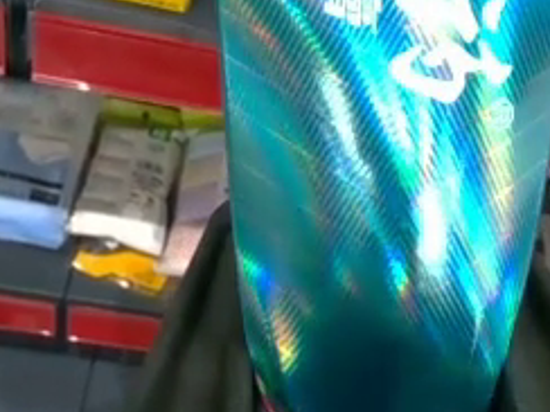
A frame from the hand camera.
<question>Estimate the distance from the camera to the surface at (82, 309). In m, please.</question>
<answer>0.792 m</answer>
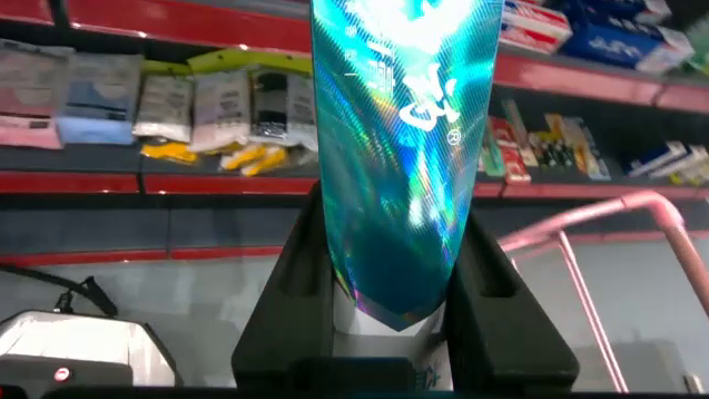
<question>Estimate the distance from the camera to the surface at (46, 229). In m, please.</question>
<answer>0.981 m</answer>
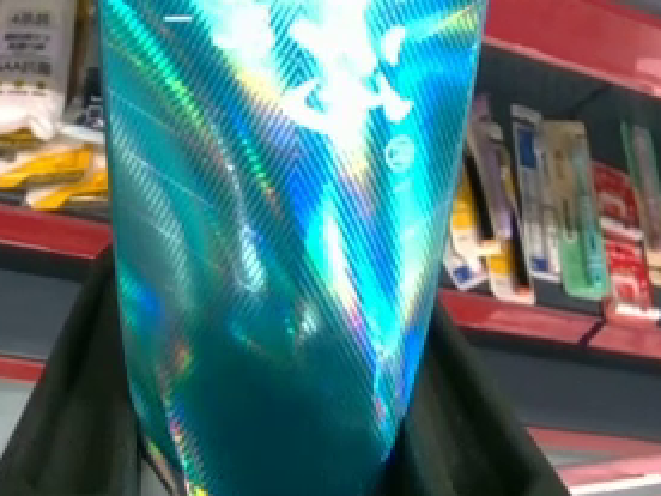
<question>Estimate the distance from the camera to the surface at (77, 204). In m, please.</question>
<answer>0.705 m</answer>
